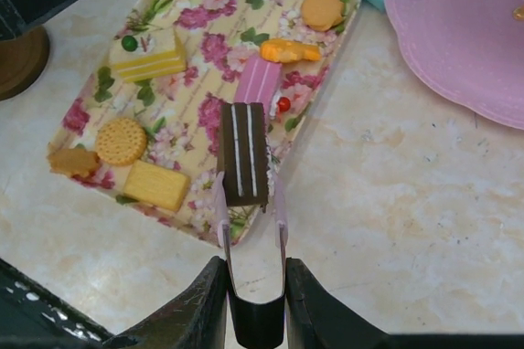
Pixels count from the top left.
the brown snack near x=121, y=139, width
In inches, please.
2.0
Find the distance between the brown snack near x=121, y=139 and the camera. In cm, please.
36.9
